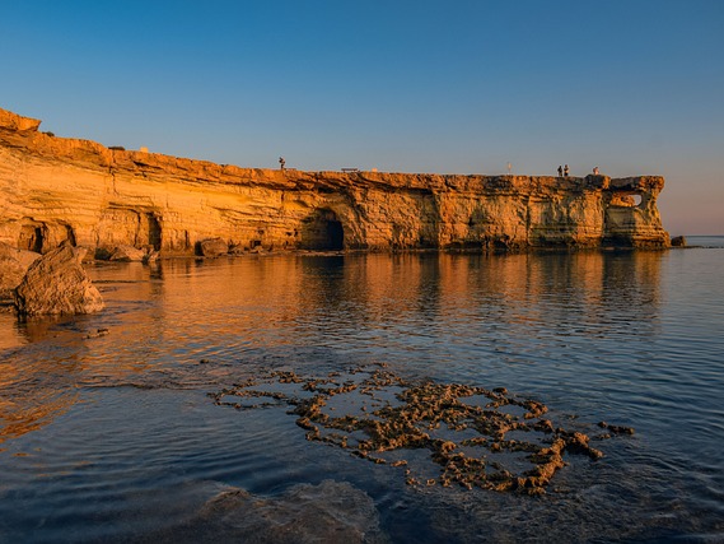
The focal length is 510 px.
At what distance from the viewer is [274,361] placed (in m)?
9.93

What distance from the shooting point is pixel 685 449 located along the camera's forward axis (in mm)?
5805

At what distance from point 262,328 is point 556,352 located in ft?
23.7

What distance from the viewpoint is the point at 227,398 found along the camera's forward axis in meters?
7.58

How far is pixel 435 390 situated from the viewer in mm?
7970

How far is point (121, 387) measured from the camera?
795cm

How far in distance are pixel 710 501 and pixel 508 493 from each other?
5.75 ft

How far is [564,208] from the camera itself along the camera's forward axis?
189ft

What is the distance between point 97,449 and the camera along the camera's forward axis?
18.4ft

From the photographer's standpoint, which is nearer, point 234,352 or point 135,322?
point 234,352

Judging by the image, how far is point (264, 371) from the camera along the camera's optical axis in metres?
9.17

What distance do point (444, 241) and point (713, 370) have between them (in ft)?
157

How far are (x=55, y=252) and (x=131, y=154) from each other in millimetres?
25360

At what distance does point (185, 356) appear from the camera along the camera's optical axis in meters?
10.2

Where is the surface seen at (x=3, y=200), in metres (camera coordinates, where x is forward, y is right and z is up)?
(29.25, -21.07, 4.18)

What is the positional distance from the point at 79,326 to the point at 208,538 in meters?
11.1

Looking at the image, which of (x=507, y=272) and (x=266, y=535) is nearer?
(x=266, y=535)

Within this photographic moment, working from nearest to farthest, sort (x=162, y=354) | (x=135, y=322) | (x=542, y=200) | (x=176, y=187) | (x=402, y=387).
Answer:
1. (x=402, y=387)
2. (x=162, y=354)
3. (x=135, y=322)
4. (x=176, y=187)
5. (x=542, y=200)

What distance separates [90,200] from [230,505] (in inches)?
1510

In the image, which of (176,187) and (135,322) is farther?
(176,187)

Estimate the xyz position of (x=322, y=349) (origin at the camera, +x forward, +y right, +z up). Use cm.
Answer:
(1104, -86, -169)

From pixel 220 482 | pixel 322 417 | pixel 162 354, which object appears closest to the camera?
pixel 220 482

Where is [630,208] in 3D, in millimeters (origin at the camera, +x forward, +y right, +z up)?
(58934, 30485, 7236)
